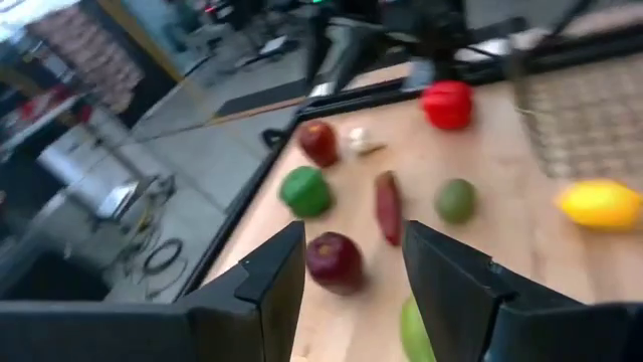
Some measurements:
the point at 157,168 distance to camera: 3.2 m
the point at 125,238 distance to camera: 2.7 m
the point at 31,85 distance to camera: 2.3 m
